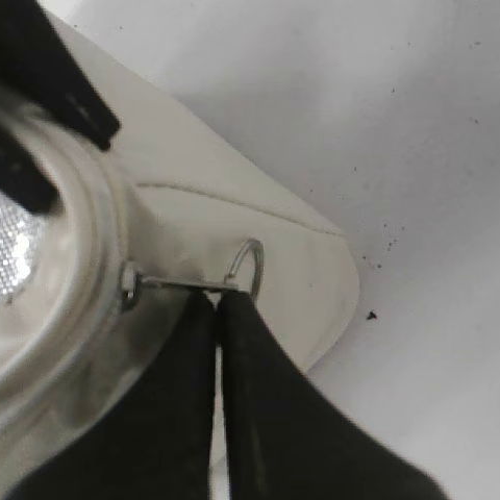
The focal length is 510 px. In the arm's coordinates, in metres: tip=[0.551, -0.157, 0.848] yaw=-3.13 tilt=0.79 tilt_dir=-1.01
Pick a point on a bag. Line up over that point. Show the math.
Bag: pixel (19, 339)
Spot straight below the gripper: (317, 340)
Gap right in the picture ≈ -0.025 m
Gap up in the picture ≈ 0.000 m
Picture right, in the arm's axes = (cos(yaw), sin(yaw)) = (cos(-3.13), sin(-3.13)) = (-1.000, -0.012)
Picture up, in the arm's axes = (-sin(yaw), cos(yaw)) = (0.012, -1.000)
Move = gap right · picture right + gap up · picture up = -0.025 · (-1.000, -0.012) + 0.000 · (0.012, -1.000) = (0.025, 0.000) m
Goal = tip + move = (0.551, -0.157) + (0.025, 0.000) = (0.576, -0.157) m
Length of the move = √(0.025² + 0.000²) = 0.025 m
Lined up before the move (within 0.02 m)? 0.025 ≥ 0.02, so no
